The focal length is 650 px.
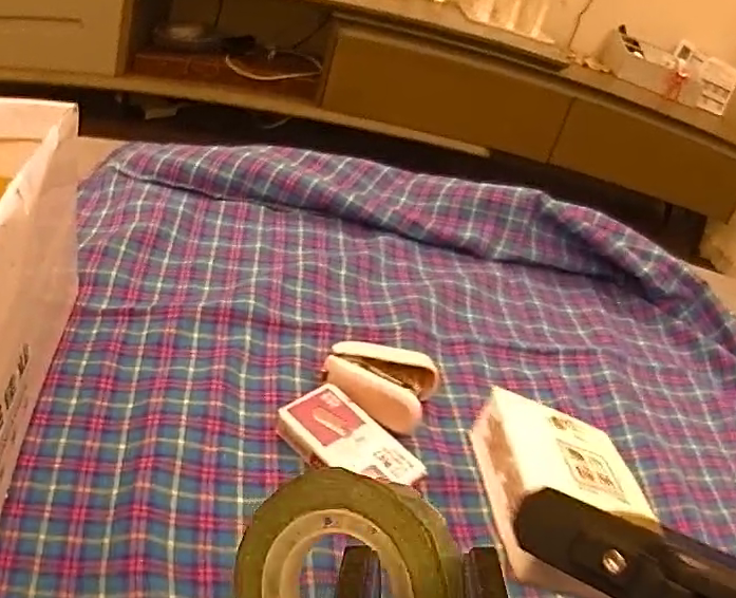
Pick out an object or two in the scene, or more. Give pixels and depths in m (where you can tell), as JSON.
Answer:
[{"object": "low TV cabinet", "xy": [316, 57]}, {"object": "white case", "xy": [379, 379], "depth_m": 0.331}, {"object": "green tape roll", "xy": [295, 575], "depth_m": 0.128}, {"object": "red card pack", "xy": [332, 427], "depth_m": 0.309}, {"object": "plaid cloth", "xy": [210, 290], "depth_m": 0.401}]

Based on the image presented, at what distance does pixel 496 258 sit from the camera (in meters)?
0.505

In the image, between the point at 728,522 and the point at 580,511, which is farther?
the point at 728,522

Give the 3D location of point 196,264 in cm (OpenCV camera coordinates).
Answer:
(-11.2, -2.4, 41.9)

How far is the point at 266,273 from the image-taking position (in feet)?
1.399

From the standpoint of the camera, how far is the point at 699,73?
1.658 meters

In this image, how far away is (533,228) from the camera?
0.509 metres

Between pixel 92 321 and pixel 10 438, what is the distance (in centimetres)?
11.5

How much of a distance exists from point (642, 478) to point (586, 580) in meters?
0.235

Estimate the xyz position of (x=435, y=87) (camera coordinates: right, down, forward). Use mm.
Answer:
(148, -494, 1454)

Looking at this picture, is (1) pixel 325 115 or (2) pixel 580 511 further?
(1) pixel 325 115

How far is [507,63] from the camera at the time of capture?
1445 mm

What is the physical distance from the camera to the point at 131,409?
310 millimetres

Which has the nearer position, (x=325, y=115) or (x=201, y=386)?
(x=201, y=386)

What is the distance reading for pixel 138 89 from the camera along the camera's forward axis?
57.15 inches

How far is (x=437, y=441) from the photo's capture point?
0.339 metres

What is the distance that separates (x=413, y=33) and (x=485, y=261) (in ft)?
3.556

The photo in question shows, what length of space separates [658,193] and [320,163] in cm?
135.9
